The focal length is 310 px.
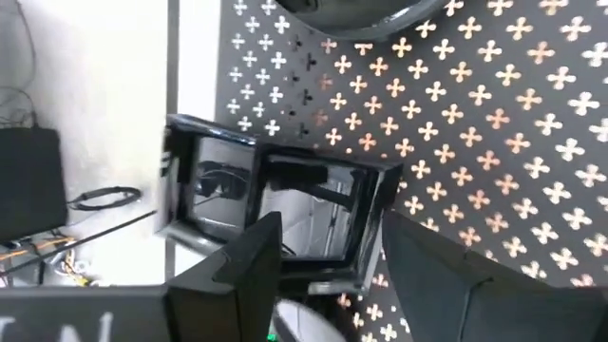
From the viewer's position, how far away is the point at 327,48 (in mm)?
136

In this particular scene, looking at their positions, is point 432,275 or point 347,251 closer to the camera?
point 432,275

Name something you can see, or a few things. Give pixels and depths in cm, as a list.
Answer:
- glossy black square plate [218,190]: 14.6 cm

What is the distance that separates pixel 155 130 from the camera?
1477mm

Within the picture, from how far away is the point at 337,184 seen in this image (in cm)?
13.3

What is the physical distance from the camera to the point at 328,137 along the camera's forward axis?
0.142 metres

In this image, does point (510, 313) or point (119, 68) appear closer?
point (510, 313)

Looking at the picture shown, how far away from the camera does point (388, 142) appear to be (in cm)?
13.2

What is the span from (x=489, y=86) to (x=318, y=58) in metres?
0.070

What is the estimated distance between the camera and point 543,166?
0.109 metres

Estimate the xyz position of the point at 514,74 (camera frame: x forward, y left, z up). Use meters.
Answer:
(0.110, -0.075, 0.036)

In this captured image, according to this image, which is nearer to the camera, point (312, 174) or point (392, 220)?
point (392, 220)

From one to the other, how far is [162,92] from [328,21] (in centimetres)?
150.7

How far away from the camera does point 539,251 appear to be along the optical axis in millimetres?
113

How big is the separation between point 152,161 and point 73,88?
0.659m

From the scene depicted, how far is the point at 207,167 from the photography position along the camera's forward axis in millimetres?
146

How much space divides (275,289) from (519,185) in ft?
0.314

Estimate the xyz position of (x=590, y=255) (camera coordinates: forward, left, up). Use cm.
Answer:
(10.7, -10.0, -2.9)
